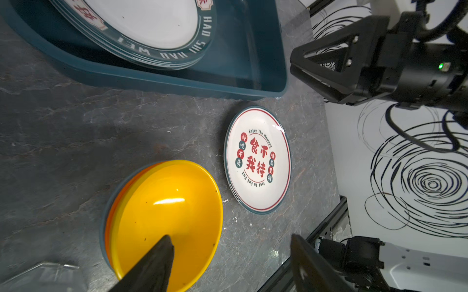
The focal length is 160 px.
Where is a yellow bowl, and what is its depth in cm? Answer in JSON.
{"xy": [171, 203], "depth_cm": 18.9}
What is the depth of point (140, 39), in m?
0.188
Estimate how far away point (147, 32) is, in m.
0.197
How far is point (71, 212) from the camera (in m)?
0.161
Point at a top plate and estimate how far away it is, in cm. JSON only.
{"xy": [257, 154], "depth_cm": 34.2}
